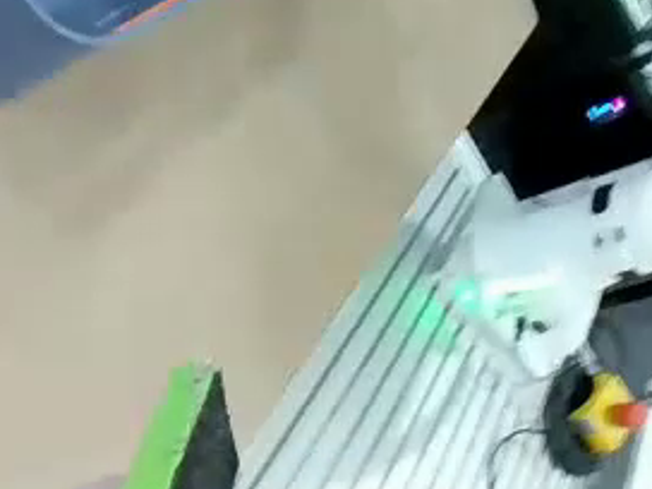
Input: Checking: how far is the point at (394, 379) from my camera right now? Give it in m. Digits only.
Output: 0.857
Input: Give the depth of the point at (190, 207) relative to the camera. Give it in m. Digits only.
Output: 0.522
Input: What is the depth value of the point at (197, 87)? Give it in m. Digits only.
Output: 0.552
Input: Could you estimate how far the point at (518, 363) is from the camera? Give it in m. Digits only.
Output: 0.989
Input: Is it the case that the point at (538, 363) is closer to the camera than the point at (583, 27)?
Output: yes
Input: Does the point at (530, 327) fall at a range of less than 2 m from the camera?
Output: yes
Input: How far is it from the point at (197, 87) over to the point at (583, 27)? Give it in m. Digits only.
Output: 1.434
